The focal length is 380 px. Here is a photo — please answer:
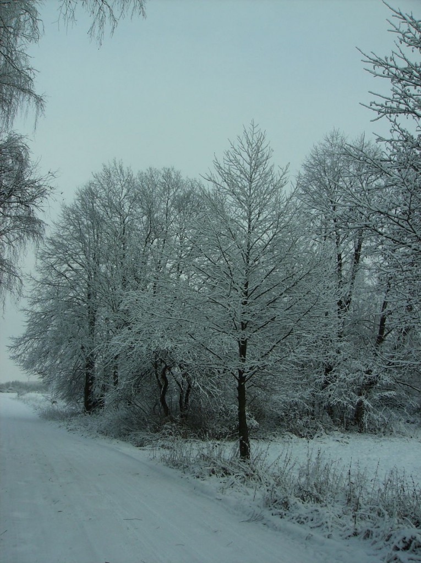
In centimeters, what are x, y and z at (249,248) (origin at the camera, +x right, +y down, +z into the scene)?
(81, -69, 784)

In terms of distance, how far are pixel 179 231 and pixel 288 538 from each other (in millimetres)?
6427

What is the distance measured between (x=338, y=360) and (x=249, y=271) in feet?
26.9

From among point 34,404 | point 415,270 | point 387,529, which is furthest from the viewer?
point 34,404

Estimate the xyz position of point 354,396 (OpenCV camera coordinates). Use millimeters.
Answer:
(5673, 4515, 14789)

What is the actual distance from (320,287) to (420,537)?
452 cm

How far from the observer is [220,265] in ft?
24.9

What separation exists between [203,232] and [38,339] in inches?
549

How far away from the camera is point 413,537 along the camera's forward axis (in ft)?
12.5

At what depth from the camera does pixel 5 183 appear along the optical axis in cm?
773

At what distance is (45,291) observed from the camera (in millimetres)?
18391

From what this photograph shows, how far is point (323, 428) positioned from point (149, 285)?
932cm

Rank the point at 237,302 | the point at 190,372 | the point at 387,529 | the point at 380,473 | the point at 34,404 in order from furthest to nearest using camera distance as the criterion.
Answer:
the point at 34,404 > the point at 190,372 > the point at 380,473 > the point at 237,302 > the point at 387,529

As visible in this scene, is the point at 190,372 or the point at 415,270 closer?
the point at 415,270

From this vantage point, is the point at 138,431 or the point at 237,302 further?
the point at 138,431

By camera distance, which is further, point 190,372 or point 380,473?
point 190,372

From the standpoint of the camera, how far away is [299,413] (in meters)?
15.8

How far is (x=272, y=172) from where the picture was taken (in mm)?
8203

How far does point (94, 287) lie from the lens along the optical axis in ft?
55.6

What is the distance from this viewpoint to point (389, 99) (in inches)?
184

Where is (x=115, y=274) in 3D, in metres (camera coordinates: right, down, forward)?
(-3.96, -0.31, 15.64)

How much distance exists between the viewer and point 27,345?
60.0ft

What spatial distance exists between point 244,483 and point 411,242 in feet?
15.4
